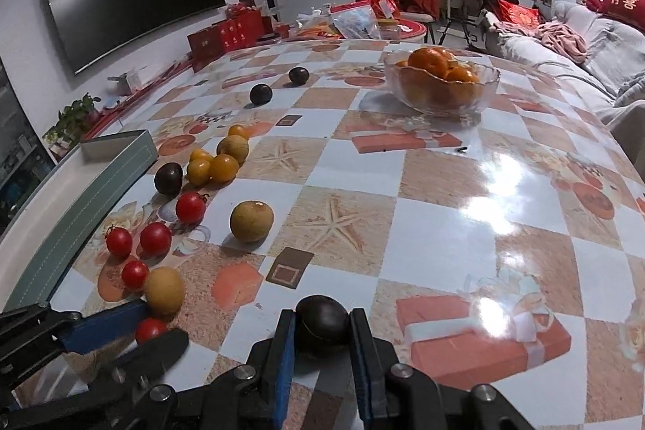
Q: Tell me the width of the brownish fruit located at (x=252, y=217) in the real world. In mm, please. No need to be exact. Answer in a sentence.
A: It measures about 26 millimeters.
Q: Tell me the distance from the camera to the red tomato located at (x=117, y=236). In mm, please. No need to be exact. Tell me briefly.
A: Somewhere near 170 millimeters.
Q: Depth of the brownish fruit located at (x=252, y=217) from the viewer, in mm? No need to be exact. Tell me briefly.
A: About 155 millimeters.
